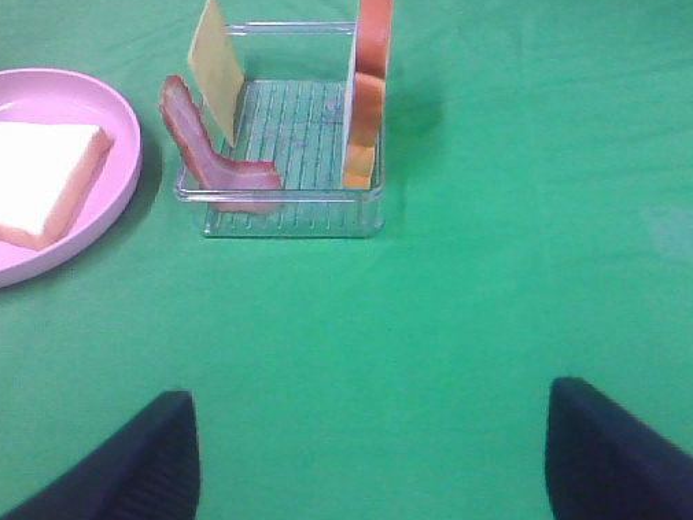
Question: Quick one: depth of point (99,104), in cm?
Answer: 53.8 cm

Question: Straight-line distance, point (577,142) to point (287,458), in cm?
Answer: 31.5 cm

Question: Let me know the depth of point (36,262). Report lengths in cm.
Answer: 43.3 cm

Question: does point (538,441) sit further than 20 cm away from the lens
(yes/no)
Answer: Yes

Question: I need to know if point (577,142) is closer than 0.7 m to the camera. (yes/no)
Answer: Yes

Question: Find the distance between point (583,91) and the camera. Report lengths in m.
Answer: 0.546 m

